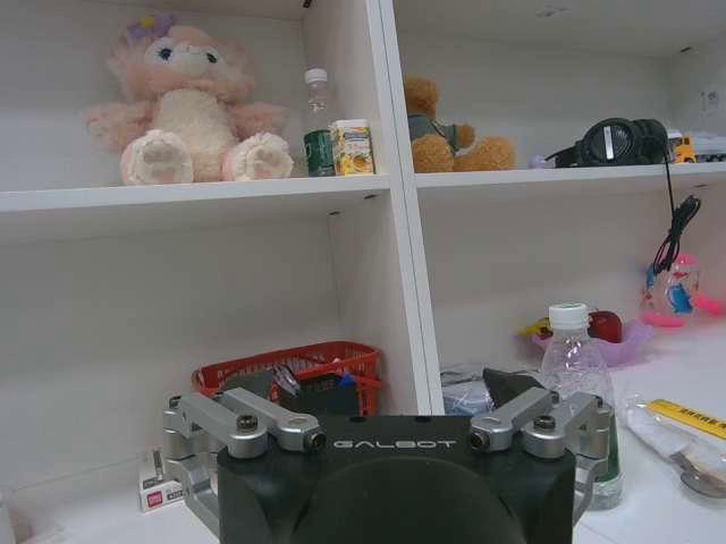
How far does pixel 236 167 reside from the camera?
513mm

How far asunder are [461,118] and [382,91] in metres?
0.40

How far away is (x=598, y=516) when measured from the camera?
0.38m

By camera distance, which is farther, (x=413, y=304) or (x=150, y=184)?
(x=413, y=304)

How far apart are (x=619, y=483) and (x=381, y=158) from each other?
0.43m

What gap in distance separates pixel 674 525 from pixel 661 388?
0.37 meters

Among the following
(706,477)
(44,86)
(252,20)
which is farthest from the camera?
(252,20)

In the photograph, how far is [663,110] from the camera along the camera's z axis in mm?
1147

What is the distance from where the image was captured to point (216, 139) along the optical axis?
0.56m

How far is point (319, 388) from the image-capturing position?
1.792ft

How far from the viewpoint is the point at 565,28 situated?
2.990ft

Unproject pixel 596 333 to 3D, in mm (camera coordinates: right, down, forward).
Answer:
(465, 112, 855)

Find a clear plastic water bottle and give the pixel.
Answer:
[579,367]

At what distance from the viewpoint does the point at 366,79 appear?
22.55 inches

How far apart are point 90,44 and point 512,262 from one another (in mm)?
833

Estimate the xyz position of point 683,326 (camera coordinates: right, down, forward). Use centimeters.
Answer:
(74.9, 11.6, 100.4)

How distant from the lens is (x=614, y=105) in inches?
42.29

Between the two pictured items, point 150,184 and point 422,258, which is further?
point 422,258
